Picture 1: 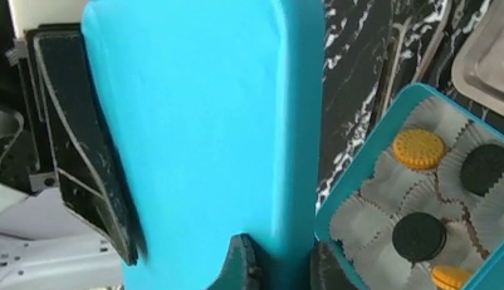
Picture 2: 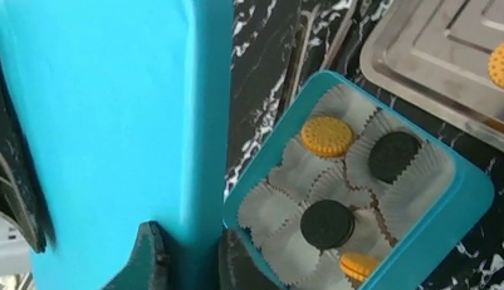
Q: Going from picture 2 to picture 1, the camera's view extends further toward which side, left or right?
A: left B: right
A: A
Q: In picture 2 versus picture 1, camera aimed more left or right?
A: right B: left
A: A
